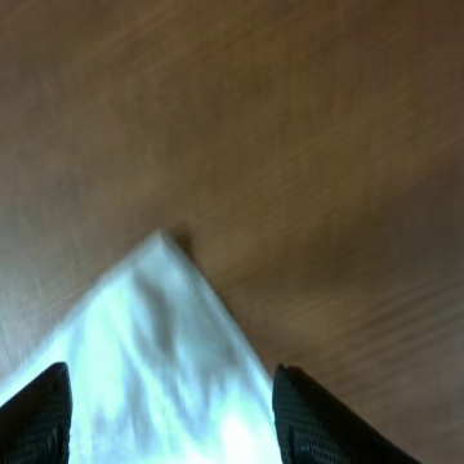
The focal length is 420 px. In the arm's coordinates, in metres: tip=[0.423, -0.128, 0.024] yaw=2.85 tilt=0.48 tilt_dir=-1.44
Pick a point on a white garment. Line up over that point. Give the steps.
White garment: pixel (173, 382)
Where the gripper would land: (204, 346)
Gap right in the picture ≈ -0.010 m
Gap up in the picture ≈ -0.011 m
Picture right, in the arm's axes = (cos(yaw), sin(yaw)) = (cos(2.85), sin(2.85)) = (-0.958, 0.287)
Picture up, in the arm's axes = (-sin(yaw), cos(yaw)) = (-0.287, -0.958)
Move = gap right × picture right + gap up × picture up = -0.010 × (-0.958, 0.287) + (-0.011) × (-0.287, -0.958) = (0.013, 0.008) m
New position = tip + move = (0.423, -0.128) + (0.013, 0.008) = (0.436, -0.120) m
Distance to move = √(0.013² + 0.008²) = 0.015 m
Lined up to begin with (within 0.02 m)? 0.015 < 0.02, so yes
